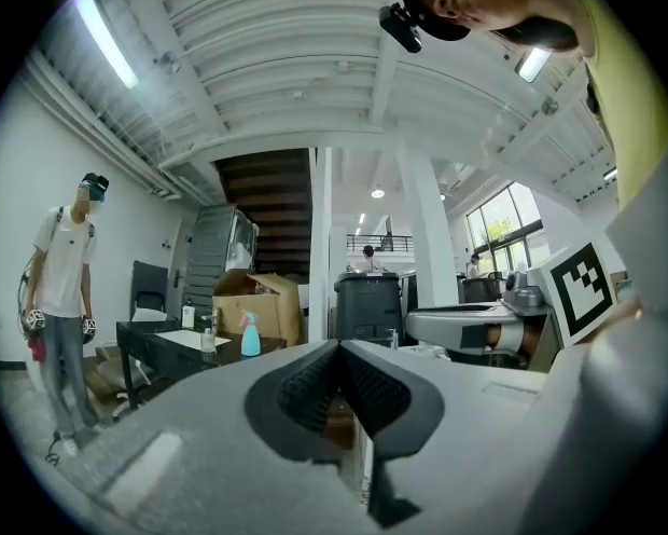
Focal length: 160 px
Relative to the camera, the spot at pixel (232, 218) sits at a depth of 5 ft.
In camera coordinates, the spot at pixel (308, 203) has a depth of 7 ft.
The spot at pixel (194, 204) is at a depth of 8 ft.
Straight-line distance, the spot at pixel (451, 298) to the spot at pixel (323, 199): 4 ft.
The spot at pixel (451, 298) appears at a camera distance of 3 ft.
